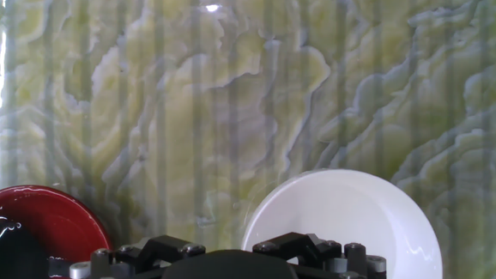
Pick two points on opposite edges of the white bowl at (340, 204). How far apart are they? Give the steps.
Real size ~ 16.0 cm
Opposite edges: (264, 200), (439, 246)
Size in the image = sqrt((439 - 264)**2 + (246 - 200)**2) = 181 px
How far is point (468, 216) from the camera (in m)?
0.43
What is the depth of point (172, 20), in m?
0.43
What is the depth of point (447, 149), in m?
0.43
